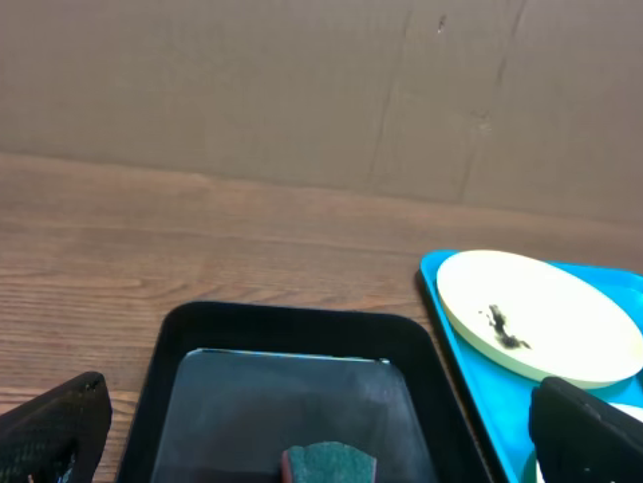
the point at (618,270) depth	52.0 cm
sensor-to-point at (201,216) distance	49.4 cm
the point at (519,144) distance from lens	62.8 cm
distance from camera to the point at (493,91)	58.5 cm
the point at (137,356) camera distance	30.8 cm
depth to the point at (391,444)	27.6 cm
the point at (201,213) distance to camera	50.0 cm
